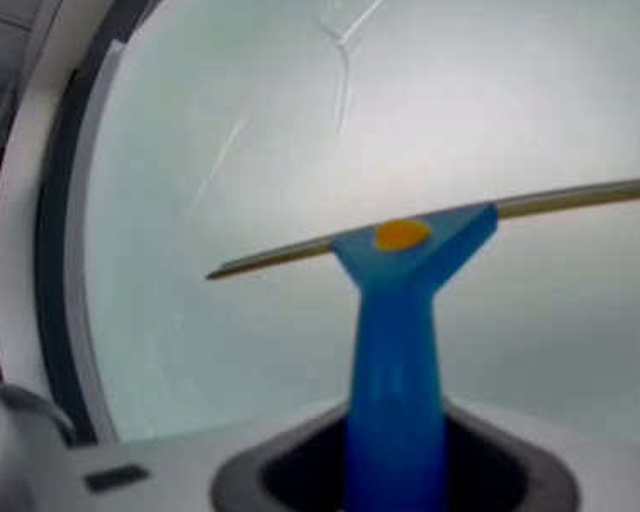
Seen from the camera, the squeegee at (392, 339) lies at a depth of 8 centimetres.
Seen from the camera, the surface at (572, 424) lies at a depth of 8 centimetres.
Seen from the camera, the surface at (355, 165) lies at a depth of 16 centimetres.
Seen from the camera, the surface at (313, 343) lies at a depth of 18 centimetres.
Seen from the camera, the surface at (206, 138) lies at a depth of 27 centimetres.
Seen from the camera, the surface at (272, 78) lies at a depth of 22 centimetres.
